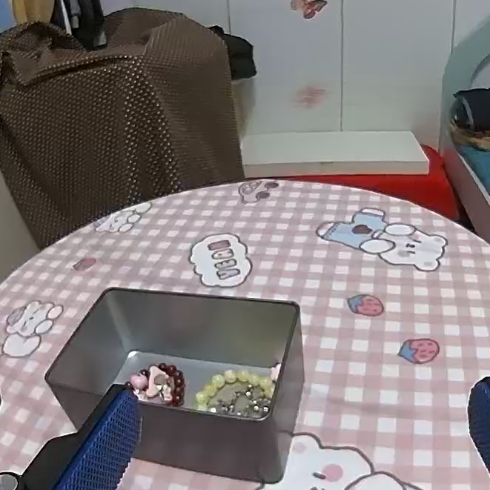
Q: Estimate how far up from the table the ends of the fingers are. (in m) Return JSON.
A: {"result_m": 0.151}
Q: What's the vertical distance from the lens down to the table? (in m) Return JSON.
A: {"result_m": 0.256}
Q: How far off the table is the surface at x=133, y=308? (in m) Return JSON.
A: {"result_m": 0.052}
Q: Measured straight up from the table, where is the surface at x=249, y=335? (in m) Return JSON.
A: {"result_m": 0.036}
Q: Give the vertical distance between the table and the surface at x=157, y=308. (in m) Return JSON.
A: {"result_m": 0.054}
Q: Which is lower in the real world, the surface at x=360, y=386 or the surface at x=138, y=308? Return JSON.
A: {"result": "surface at x=360, y=386"}
